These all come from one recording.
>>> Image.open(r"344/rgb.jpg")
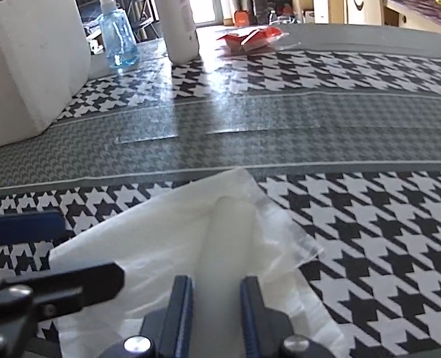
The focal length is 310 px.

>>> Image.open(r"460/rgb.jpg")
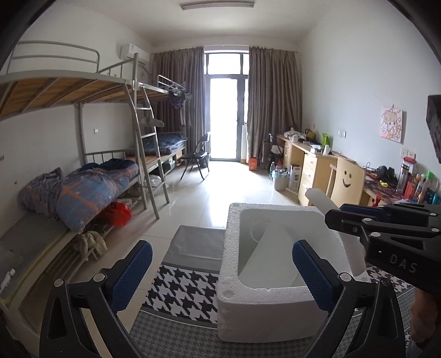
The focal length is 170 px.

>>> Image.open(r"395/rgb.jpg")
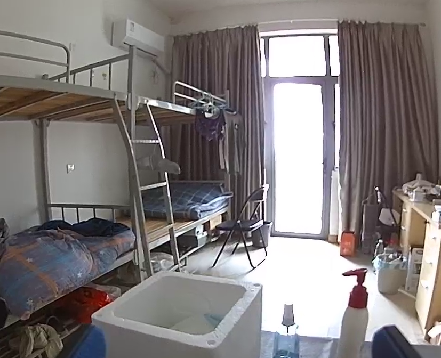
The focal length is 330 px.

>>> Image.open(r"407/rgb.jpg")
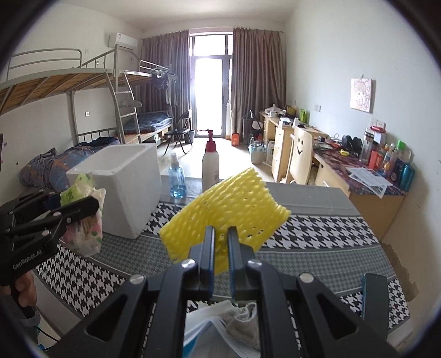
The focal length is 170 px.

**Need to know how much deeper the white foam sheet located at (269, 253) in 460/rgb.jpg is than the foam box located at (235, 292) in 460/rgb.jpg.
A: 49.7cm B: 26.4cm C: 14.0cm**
C

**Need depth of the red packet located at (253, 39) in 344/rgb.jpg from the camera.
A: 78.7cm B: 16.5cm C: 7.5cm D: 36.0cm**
D

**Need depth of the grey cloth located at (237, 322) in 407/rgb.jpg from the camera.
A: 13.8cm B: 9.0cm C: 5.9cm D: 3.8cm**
A

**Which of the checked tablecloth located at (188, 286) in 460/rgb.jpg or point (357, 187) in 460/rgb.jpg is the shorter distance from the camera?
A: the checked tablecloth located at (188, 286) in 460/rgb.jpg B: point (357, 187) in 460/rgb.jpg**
A

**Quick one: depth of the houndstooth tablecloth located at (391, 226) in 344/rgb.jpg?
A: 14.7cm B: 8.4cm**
A

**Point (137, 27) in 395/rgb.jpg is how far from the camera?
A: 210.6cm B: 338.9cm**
B

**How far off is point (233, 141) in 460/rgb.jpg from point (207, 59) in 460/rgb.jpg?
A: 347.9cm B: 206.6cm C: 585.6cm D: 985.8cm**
B

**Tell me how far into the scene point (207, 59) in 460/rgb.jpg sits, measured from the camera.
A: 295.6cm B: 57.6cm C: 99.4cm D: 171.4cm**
A

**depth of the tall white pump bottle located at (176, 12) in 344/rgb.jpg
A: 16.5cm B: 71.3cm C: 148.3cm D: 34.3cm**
D

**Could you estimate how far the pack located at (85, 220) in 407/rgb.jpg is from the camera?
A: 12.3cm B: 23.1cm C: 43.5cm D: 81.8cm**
A

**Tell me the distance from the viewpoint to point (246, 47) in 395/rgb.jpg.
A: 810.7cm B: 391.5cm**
B

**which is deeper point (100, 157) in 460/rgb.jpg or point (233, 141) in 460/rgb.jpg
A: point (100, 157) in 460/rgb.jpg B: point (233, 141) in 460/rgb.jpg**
B

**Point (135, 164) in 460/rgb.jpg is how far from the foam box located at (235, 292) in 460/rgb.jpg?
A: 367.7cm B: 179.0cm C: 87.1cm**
B

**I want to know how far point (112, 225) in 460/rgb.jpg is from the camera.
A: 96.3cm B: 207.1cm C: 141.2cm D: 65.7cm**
C

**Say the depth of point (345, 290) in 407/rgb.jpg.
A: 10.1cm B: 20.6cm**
B

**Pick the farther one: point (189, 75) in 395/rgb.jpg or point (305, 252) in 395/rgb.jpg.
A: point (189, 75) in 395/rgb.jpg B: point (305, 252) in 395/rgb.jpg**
A

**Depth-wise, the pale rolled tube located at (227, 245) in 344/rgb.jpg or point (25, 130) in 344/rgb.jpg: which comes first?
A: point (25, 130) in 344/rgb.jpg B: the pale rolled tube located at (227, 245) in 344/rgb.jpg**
B

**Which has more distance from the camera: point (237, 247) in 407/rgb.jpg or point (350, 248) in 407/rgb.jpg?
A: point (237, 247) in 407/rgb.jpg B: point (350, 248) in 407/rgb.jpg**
B

